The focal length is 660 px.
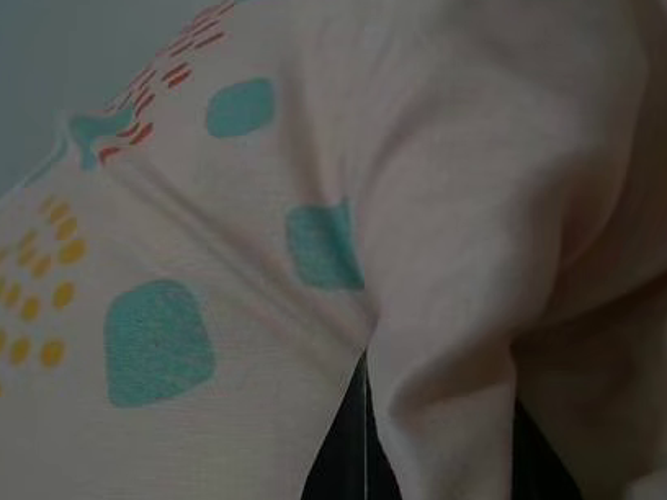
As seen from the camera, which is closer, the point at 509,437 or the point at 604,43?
the point at 509,437

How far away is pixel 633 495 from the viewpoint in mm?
84

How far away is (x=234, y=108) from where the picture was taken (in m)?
0.148

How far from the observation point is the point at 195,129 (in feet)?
0.497

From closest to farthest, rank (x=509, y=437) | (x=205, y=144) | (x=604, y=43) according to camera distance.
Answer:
1. (x=509, y=437)
2. (x=604, y=43)
3. (x=205, y=144)

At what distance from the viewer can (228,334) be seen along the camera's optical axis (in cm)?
12.1

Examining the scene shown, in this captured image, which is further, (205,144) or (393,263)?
(205,144)

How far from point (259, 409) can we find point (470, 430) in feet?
0.151

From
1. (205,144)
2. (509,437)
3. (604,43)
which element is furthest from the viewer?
(205,144)

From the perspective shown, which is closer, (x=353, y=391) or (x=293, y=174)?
(x=353, y=391)

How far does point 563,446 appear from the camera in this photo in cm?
9.0

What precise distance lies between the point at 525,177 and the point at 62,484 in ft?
0.323

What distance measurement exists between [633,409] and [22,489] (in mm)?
111

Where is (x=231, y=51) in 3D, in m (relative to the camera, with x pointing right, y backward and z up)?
(-0.024, -0.163, 0.047)

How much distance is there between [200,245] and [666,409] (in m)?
0.086

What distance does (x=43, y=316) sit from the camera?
0.505ft

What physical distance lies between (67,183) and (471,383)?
0.439 ft

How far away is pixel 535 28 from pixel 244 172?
60mm

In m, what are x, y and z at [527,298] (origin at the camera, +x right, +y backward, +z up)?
(0.023, -0.080, -0.006)

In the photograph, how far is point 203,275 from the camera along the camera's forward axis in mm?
129

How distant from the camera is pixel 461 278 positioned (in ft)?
0.267

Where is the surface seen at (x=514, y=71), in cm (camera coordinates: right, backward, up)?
(2.7, -10.1, 2.7)

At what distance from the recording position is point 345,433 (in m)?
0.083
